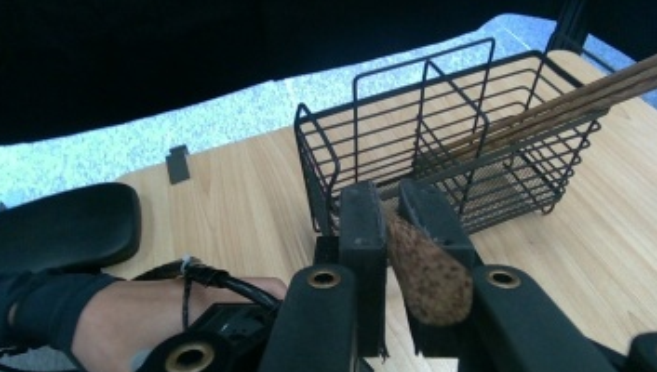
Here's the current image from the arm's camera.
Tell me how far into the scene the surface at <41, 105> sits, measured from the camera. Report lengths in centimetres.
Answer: 112.7 centimetres
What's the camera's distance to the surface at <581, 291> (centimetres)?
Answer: 30.9 centimetres
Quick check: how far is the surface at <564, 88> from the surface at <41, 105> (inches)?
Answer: 49.0 inches
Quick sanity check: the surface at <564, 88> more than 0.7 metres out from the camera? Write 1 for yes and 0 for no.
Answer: 0
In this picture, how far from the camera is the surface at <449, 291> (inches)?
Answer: 2.8 inches
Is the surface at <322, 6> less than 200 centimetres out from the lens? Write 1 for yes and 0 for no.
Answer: 1
